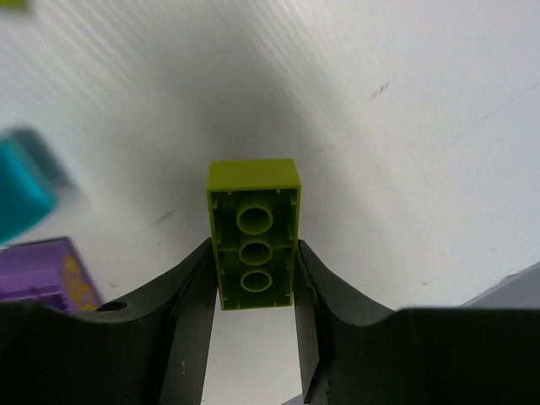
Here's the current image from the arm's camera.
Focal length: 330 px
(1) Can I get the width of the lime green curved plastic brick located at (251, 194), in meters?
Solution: ~0.031 meters
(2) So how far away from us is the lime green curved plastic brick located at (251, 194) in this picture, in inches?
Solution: ~4.6 inches
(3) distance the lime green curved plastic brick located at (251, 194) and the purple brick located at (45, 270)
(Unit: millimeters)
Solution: ~109 millimeters
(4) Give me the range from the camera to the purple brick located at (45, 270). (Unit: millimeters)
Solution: ~152 millimeters
